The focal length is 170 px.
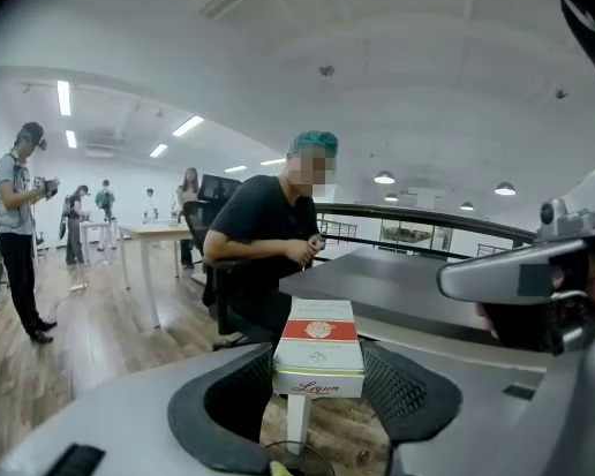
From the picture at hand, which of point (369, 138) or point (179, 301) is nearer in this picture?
point (179, 301)

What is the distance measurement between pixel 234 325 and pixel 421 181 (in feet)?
23.210

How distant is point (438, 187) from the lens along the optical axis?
5129 millimetres

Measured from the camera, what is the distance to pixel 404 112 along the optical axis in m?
2.990

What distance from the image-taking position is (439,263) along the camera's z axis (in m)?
0.687

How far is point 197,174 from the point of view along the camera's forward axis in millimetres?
2611

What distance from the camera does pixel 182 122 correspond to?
3.327 m

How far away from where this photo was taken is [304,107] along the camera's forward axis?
3052 mm

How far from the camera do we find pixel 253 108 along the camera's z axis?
2358mm

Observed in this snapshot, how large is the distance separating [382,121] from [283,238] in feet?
14.435

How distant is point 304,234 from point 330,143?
40.2cm

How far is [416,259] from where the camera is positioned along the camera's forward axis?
0.747m

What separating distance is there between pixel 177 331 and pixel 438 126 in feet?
18.483

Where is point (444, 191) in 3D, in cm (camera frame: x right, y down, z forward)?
(534.4, -187.6, 514.2)

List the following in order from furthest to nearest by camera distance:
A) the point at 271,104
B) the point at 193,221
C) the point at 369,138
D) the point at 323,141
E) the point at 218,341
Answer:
the point at 369,138
the point at 271,104
the point at 218,341
the point at 193,221
the point at 323,141

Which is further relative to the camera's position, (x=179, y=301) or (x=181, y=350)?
(x=179, y=301)

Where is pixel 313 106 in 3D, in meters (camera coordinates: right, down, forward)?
(0.253, -2.675, 3.155)
